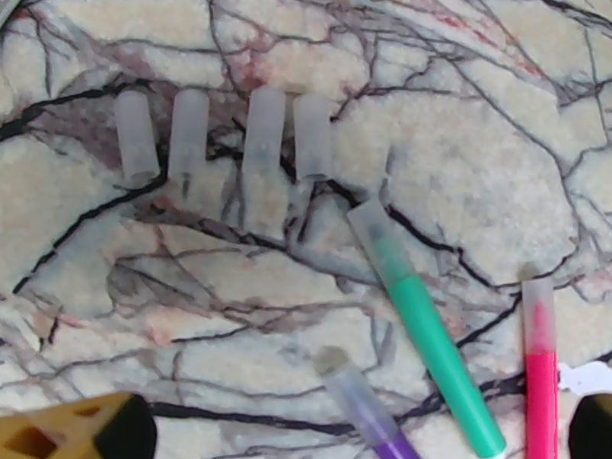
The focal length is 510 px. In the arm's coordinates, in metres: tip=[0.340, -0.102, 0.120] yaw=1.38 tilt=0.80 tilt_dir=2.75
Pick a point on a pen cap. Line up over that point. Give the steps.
Pen cap: at (342, 378)
Going straight down, the gripper lands at: (281, 370)
Gap right in the picture ≈ 0.024 m
Gap up in the picture ≈ -0.003 m
Picture right, in the arm's axes = (cos(yaw), sin(yaw)) = (cos(1.38), sin(1.38)) = (0.190, 0.982)
Picture up, in the arm's axes = (-sin(yaw), cos(yaw)) = (-0.982, 0.190)
Move = gap right × picture right + gap up × picture up = 0.024 × (0.190, 0.982) + (-0.003) × (-0.982, 0.190) = (0.008, 0.023) m
Target = tip + move = (0.340, -0.102) + (0.008, 0.023) = (0.348, -0.079) m
Length of the move = √(0.008² + 0.023²) = 0.024 m
Already lined up (within 0.02 m)? 0.024 ≥ 0.02, so no
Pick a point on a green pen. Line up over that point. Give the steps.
Green pen: at (369, 221)
Going straight down, the gripper lands at: (281, 370)
Gap right in the picture ≈ 0.035 m
Gap up in the picture ≈ 0.063 m
Picture right, in the arm's axes = (cos(yaw), sin(yaw)) = (cos(1.38), sin(1.38)) = (0.190, 0.982)
Picture up, in the arm's axes = (-sin(yaw), cos(yaw)) = (-0.982, 0.190)
Move = gap right × picture right + gap up × picture up = 0.035 × (0.190, 0.982) + 0.063 × (-0.982, 0.190) = (-0.055, 0.046) m
Target = tip + move = (0.340, -0.102) + (-0.055, 0.046) = (0.285, -0.056) m
Length of the move = √((-0.055)² + 0.046²) = 0.072 m
Already lined up (within 0.02 m)? 0.072 ≥ 0.02, so no
